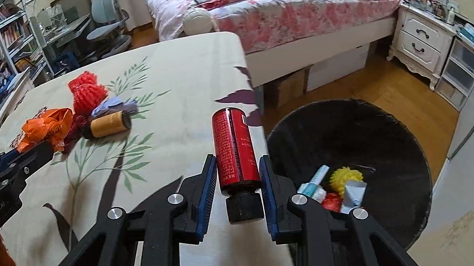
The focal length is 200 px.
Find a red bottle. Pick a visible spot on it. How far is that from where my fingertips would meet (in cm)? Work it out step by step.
Where the fingertips would meet: pixel (240, 167), depth ≈ 12.9 cm
Red bottle: pixel (238, 175), depth ≈ 10.2 cm
Ahead = object depth − fingertip depth = 10.2 − 12.9 = -2.7 cm
Right of the fingertips ≈ -0.1 cm
Down from the fingertips ≈ -0.3 cm
Straight-line distance = √(ahead² + right² + down²) = √((-2.7)² + (-0.1)² + (-0.3)²) = 2.7 cm
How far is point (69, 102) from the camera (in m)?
0.285
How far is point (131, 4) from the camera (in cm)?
218.8
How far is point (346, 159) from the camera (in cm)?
34.3
